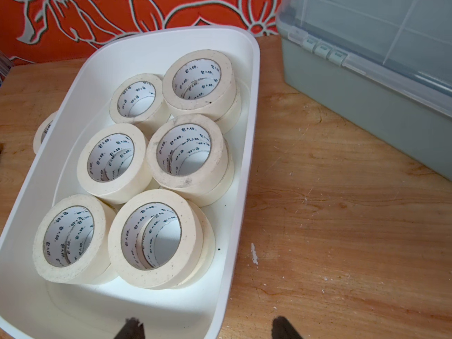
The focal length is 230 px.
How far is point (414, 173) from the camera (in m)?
0.311
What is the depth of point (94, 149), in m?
0.371
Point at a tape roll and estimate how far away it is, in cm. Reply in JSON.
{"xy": [71, 251], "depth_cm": 36.0}
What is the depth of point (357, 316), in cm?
27.0
